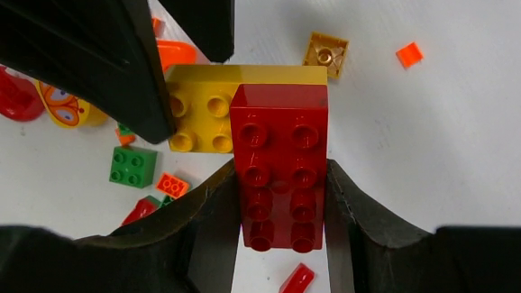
> Towing the green brick located at (132, 164) and the yellow brick located at (201, 88) away from the lens together, is the yellow brick located at (201, 88) the trailing one?
yes
> Reading the photo as a north-up map, which of the green brick located at (132, 164) or the yellow brick located at (201, 88) would you reach first when walking in from its northern edge?
the yellow brick
> If depth is the z coordinate along the optical axis, pointing away from the lens, is the depth of the yellow brick located at (201, 88) higher than that of the green brick located at (132, 164)?
no
